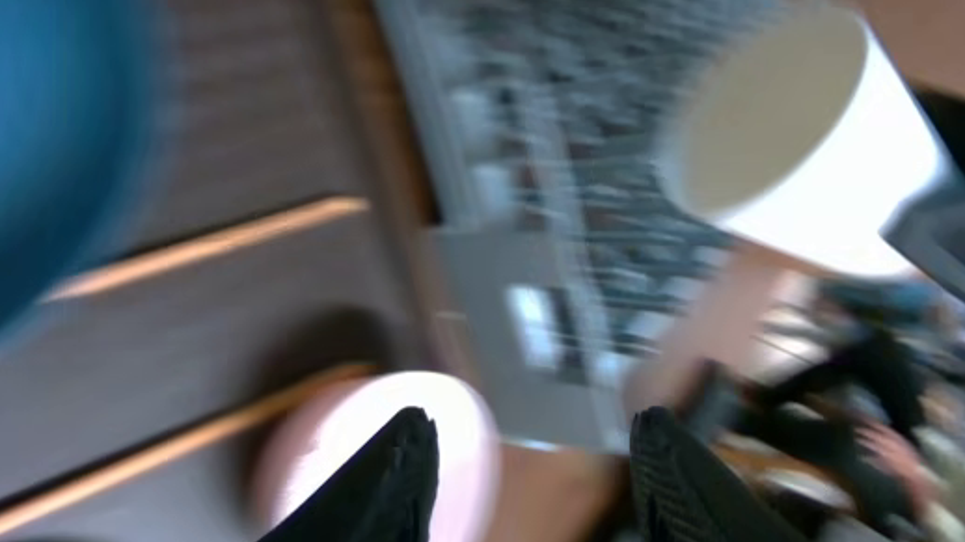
Question: How far in front of the end effector tip, along its axis, is the large dark-blue round plate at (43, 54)? Use cm. Number only.
Answer: 14.3

Question: In this picture, the large dark-blue round plate is left of the gripper or right?
Answer: left

Question: Say whether I should move up or down, in my camera's view, to point at the large dark-blue round plate.
Answer: up

